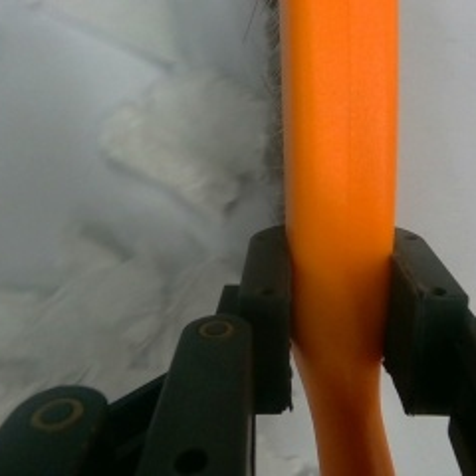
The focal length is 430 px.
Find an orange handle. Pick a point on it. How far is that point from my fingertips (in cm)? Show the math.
Where the fingertips would meet: at (328, 262), depth ≈ 11.2 cm
Orange handle: at (338, 32), depth ≈ 8.0 cm
Ahead = object depth − fingertip depth = 8.0 − 11.2 = -3.2 cm
Right of the fingertips ≈ -0.1 cm
Down from the fingertips ≈ -4.5 cm
Straight-line distance = √(ahead² + right² + down²) = √((-3.2)² + (-0.1)² + (-4.5)²) = 5.5 cm
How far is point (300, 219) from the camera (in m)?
0.089
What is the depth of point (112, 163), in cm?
14.2
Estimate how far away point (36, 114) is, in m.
0.136
